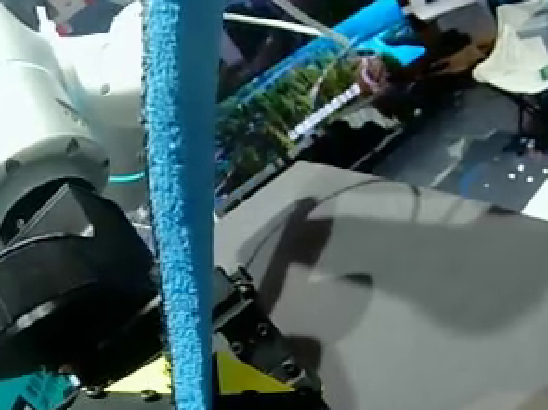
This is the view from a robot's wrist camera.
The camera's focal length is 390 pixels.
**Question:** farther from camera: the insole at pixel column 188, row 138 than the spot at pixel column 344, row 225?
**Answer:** nope

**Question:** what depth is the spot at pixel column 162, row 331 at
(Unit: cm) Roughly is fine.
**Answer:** Around 16 cm.

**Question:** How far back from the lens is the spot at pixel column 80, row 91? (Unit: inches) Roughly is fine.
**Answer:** 9 in, roughly.

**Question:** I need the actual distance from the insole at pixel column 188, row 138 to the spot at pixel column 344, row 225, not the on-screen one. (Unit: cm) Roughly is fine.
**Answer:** approx 52 cm

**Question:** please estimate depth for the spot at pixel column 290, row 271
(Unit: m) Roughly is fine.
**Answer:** I'd say 0.53 m.

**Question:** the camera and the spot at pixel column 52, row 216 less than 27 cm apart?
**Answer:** yep

